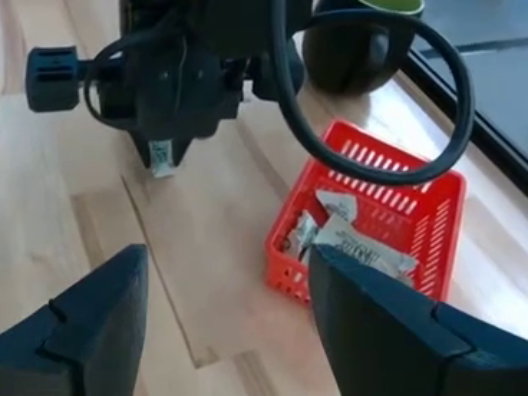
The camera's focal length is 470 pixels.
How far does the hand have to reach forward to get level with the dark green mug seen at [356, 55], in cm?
35.8 centimetres.
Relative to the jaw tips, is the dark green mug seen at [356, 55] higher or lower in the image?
Higher.
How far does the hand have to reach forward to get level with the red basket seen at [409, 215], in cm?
26.4 centimetres.
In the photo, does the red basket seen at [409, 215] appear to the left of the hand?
No.
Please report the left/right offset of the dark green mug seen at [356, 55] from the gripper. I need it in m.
0.140 metres to the right.
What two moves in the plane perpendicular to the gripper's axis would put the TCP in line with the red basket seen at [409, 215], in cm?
16.9 centimetres to the right / 10.3 centimetres down.
